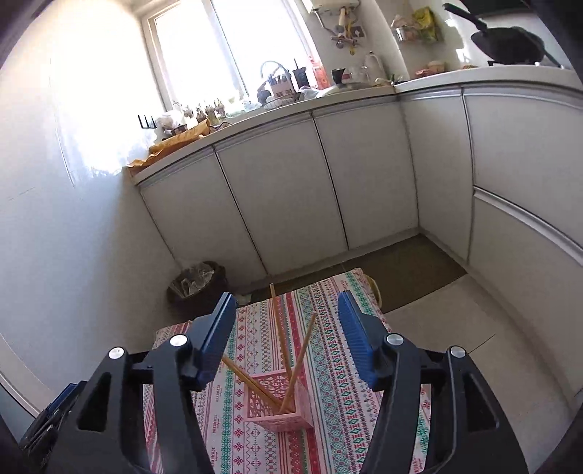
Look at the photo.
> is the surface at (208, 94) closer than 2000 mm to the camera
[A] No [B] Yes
B
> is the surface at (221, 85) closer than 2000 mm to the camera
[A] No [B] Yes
B
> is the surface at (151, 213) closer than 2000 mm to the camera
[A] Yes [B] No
A
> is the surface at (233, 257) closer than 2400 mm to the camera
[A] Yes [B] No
A
